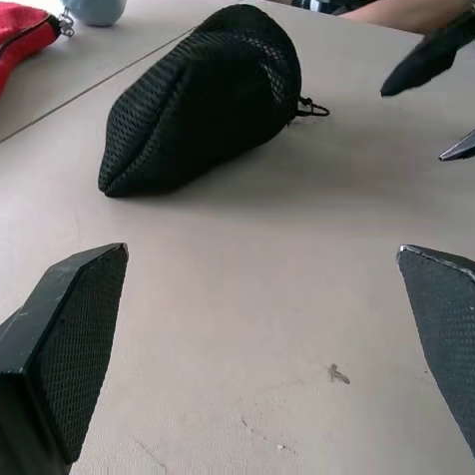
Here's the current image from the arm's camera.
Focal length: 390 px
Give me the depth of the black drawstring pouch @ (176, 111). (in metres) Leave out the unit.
0.186
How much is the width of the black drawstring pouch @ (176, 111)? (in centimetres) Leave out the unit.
6.3
